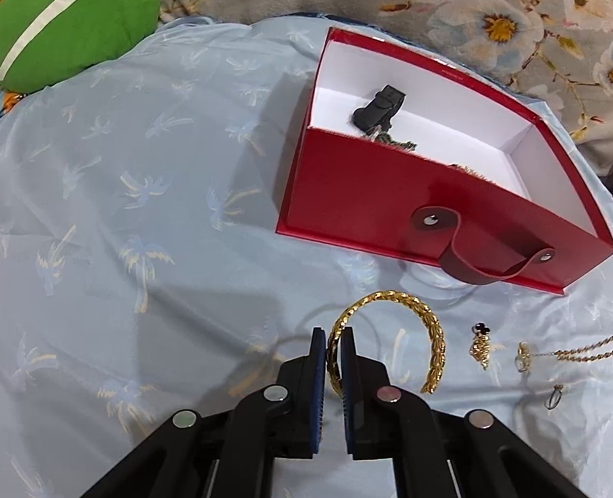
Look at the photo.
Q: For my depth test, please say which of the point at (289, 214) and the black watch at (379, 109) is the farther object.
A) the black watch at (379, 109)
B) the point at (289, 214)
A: A) the black watch at (379, 109)
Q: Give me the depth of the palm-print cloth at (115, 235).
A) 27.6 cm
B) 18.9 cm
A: B) 18.9 cm
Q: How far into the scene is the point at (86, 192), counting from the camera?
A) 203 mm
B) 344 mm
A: A) 203 mm
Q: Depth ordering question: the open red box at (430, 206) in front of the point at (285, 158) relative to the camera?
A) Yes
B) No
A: A) Yes
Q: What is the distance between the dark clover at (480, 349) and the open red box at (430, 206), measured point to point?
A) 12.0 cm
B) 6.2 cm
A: A) 12.0 cm
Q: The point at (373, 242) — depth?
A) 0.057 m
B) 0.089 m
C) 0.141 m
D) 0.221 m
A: D) 0.221 m
